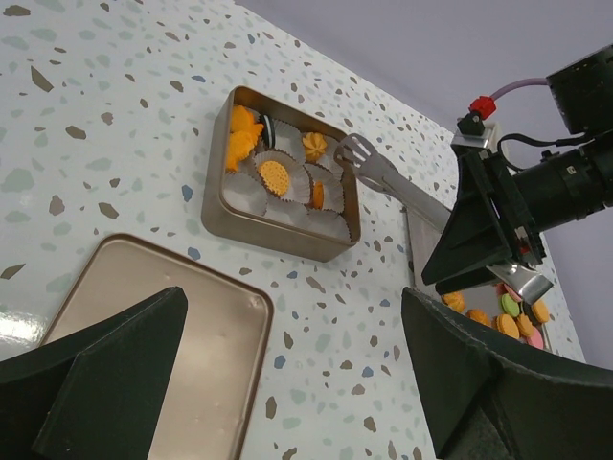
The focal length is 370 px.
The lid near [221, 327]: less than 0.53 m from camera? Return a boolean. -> true
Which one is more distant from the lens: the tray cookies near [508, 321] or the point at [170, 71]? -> the tray cookies near [508, 321]
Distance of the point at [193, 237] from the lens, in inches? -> 15.7 in
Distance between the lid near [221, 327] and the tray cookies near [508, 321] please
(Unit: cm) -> 51.3 cm
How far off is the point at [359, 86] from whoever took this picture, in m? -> 0.722 m
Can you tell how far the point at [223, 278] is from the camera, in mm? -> 396 mm
